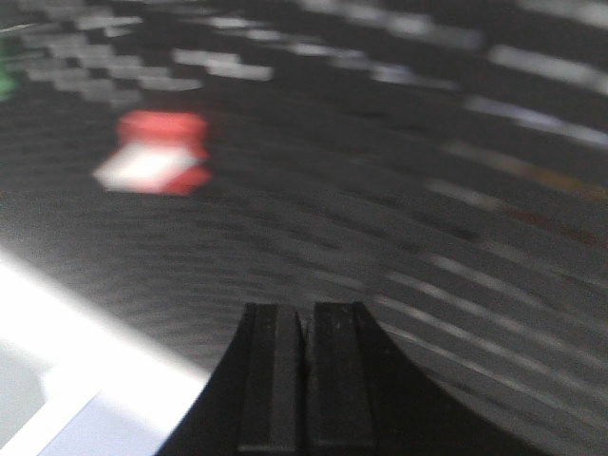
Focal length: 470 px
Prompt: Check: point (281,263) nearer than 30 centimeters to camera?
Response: yes

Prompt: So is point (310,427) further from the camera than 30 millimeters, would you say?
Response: yes

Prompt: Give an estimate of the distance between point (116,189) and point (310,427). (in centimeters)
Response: 20.8 centimeters

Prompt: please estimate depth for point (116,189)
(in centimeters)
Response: 24.6 centimeters

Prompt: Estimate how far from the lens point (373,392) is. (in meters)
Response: 0.073 meters

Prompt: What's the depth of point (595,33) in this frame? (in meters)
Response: 0.121 meters

